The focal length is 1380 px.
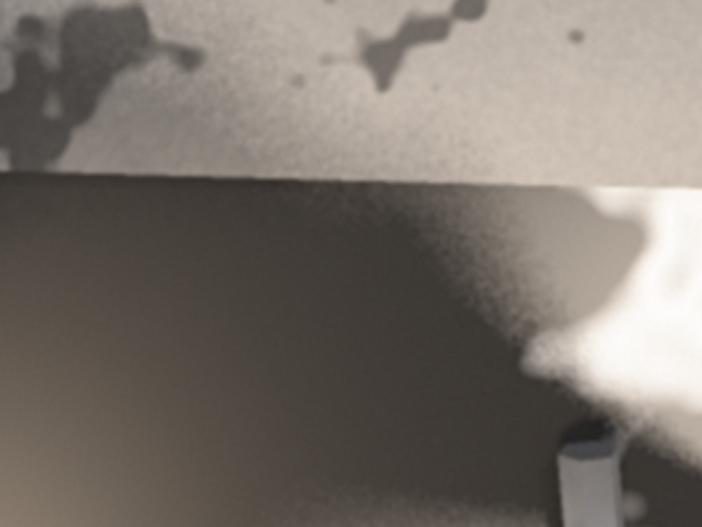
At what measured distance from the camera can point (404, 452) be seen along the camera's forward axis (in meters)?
0.13

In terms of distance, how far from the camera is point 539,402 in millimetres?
130

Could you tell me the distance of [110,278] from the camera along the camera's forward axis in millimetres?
123

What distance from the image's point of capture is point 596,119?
0.12 metres

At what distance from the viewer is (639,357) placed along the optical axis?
130mm

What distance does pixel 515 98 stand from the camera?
0.12 meters
